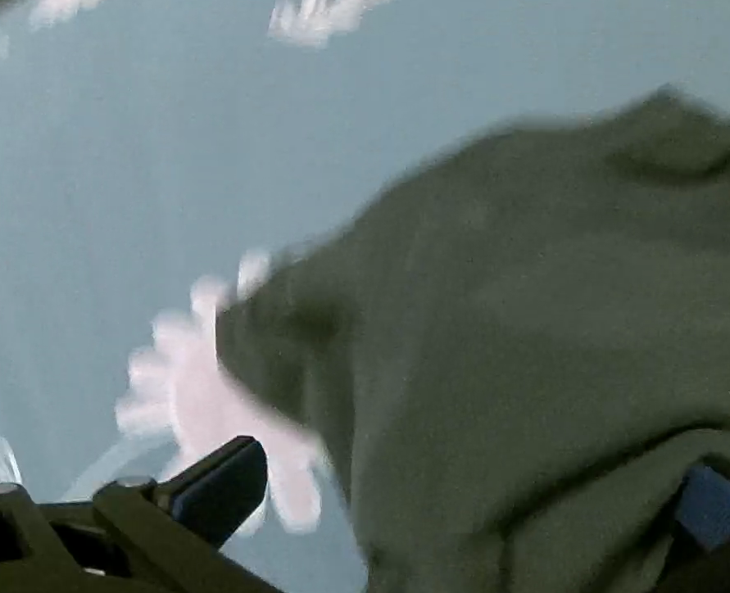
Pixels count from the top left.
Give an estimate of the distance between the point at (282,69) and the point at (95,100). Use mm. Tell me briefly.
Somewhere around 163 mm.
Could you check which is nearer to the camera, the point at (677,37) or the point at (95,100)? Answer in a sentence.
I'd say the point at (677,37).
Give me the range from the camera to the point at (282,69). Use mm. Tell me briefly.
Around 403 mm.
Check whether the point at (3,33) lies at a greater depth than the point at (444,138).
yep
